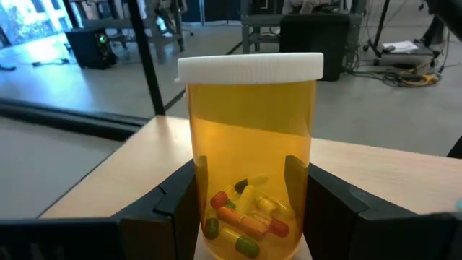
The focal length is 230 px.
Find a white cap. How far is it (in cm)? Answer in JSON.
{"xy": [271, 68], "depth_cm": 5.6}
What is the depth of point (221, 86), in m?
0.06
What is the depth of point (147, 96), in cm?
230.0
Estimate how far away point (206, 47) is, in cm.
362.6
